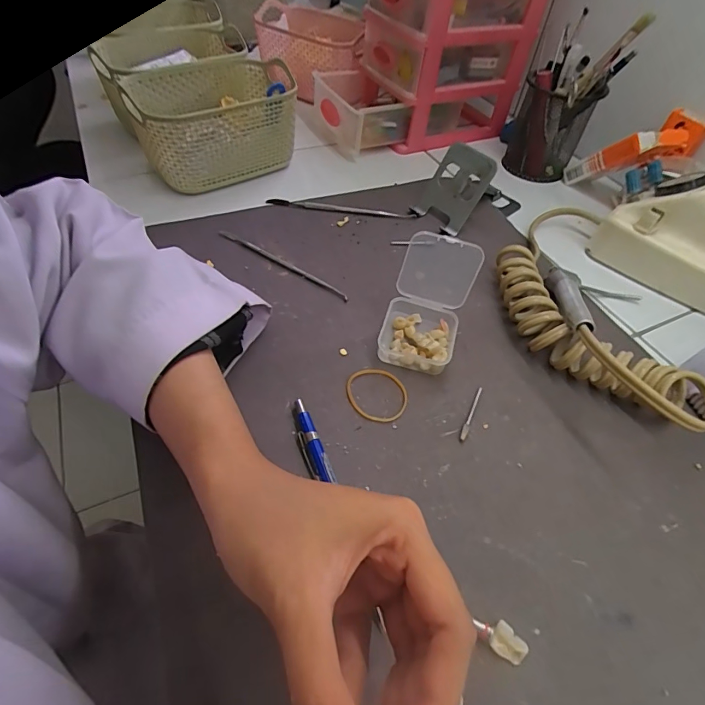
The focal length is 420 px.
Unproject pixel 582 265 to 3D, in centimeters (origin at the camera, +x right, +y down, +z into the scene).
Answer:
(23.6, -8.9, 42.9)

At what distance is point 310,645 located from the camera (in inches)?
5.40

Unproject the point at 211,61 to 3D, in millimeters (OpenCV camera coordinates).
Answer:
(-157, -322, 463)

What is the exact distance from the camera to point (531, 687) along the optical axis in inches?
7.99

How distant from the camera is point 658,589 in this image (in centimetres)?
23.6

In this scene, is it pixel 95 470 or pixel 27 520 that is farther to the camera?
pixel 95 470

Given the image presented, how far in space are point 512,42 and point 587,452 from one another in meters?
0.481

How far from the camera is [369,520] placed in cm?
16.7

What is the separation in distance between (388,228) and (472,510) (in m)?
0.286

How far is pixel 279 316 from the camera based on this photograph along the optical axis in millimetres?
343

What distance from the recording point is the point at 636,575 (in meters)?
0.240

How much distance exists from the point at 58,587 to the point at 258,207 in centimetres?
35.6

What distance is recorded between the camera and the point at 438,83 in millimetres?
496

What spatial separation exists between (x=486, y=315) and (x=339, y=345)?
0.438 ft

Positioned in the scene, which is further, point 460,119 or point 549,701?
point 460,119

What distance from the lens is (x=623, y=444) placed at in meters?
0.291

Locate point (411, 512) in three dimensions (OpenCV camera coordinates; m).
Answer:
(0.024, 0.065, 0.170)

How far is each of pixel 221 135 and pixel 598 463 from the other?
424 millimetres

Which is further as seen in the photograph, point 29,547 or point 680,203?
point 680,203

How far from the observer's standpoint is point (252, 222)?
41.9cm

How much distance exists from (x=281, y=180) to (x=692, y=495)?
469mm

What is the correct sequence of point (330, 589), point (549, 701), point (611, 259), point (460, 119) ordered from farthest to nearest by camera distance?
point (460, 119) > point (611, 259) > point (549, 701) > point (330, 589)

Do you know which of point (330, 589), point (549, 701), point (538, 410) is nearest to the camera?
point (330, 589)
